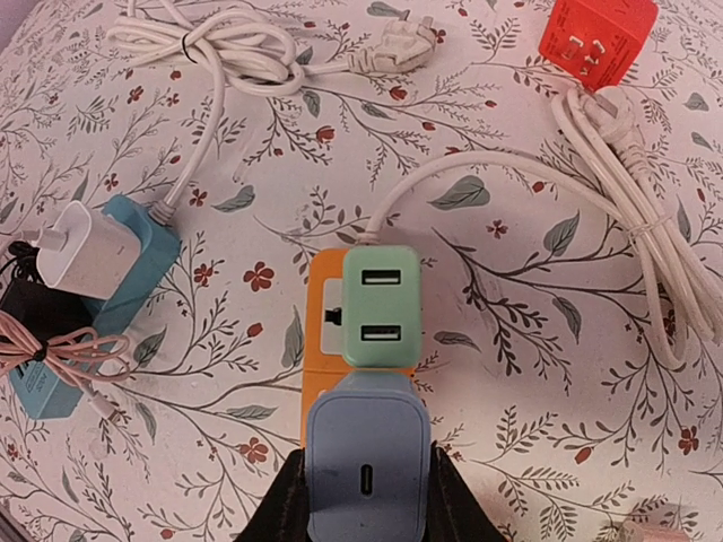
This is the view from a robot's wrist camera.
From the look of it, pixel (526, 159) is 19 cm from the camera.
From the look of it, pixel (166, 37) is 21 cm from the camera.
From the look of it, pixel (304, 234) is 21 cm from the camera.
From the look of it, pixel (512, 57) is 22 cm from the camera.
From the look of it, pixel (576, 77) is 21 cm from the camera.
From the look of it, pixel (443, 454) is 9 cm from the camera.
Seen from the camera, pixel (384, 236) lies at a depth of 20 cm.
